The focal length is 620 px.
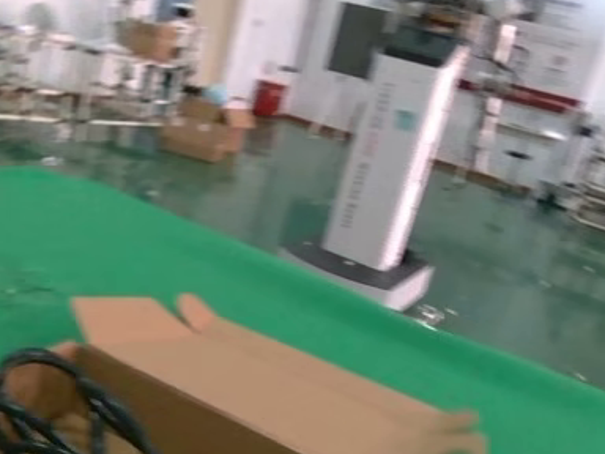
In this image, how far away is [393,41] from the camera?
239.1 centimetres

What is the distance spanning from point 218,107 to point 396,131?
10.320 feet

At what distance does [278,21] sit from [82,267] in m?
6.657

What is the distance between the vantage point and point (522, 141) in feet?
20.459

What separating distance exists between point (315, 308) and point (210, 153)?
15.436 feet

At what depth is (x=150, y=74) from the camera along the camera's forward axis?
5.683m

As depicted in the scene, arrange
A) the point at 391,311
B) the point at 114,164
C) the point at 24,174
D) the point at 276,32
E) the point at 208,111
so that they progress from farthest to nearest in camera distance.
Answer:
1. the point at 276,32
2. the point at 208,111
3. the point at 114,164
4. the point at 24,174
5. the point at 391,311

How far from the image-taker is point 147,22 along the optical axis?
523.2cm

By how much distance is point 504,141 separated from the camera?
6290 mm

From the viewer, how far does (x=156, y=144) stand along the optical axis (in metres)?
5.221

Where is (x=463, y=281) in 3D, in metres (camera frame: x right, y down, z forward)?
(0.945, 0.320, 3.655)

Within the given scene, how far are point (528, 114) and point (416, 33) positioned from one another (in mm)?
4346

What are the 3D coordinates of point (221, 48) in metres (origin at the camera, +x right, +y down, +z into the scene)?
(-0.862, -1.887, 6.546)

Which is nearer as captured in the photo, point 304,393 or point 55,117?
point 304,393

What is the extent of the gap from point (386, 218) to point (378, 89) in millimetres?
510

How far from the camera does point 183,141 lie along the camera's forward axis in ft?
17.453

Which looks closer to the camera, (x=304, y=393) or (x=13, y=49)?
(x=304, y=393)

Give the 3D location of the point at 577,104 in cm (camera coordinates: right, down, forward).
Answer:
(269.7, -119.9, 617.1)

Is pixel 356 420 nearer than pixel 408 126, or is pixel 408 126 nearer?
pixel 356 420

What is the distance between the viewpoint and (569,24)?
19.952ft

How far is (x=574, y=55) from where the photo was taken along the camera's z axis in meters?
6.103

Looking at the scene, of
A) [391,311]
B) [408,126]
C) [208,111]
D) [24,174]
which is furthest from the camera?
[208,111]

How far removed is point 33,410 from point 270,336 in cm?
27.9
